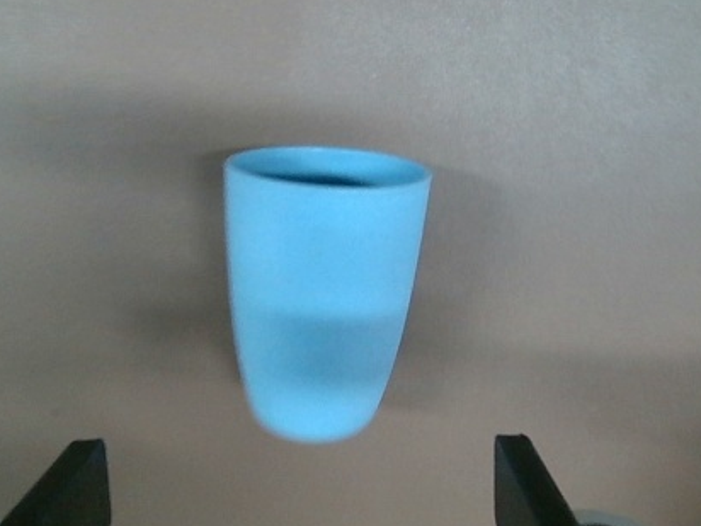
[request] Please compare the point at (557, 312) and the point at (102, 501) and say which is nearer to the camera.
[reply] The point at (102, 501).
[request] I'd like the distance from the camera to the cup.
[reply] Approximately 241 millimeters.
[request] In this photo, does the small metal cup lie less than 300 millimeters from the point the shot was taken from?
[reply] Not in view.
